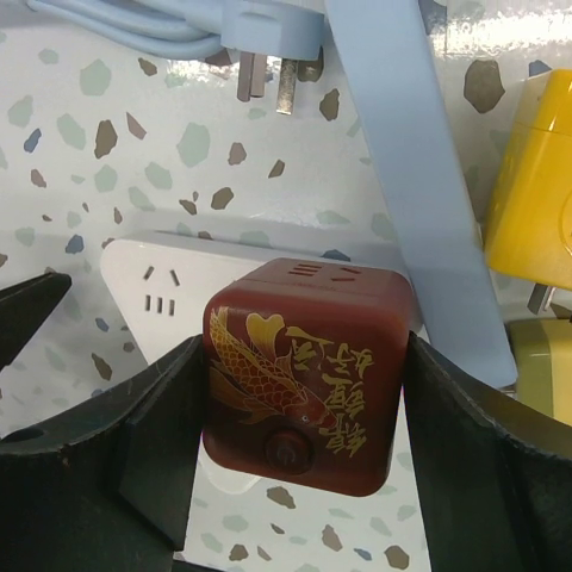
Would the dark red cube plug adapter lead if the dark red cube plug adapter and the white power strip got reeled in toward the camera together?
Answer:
Yes
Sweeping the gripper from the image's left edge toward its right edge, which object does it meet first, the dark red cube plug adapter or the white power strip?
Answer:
The white power strip
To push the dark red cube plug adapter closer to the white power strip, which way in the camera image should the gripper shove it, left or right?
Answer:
Left
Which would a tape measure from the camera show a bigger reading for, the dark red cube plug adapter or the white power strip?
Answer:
The white power strip
